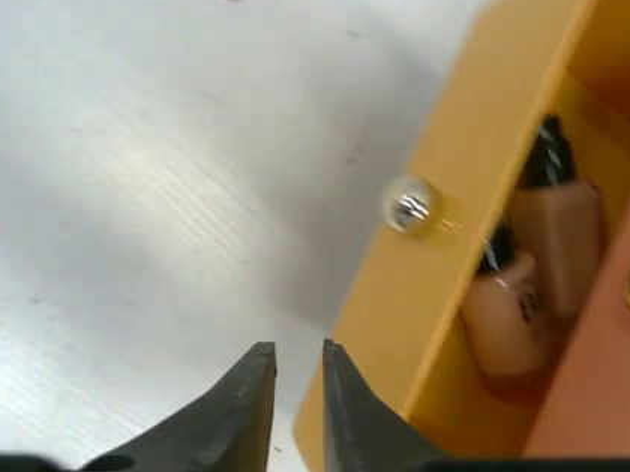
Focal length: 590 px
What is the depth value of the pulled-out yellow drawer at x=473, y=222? Somewhere near 7.8 in.
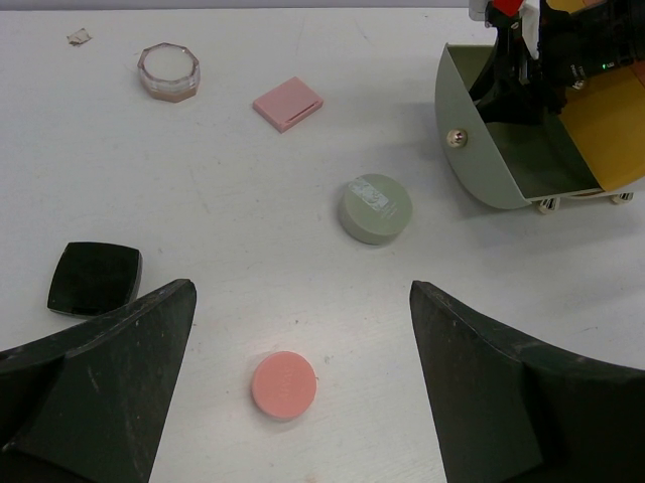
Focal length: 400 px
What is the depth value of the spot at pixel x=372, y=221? Somewhere near 16.2 in.
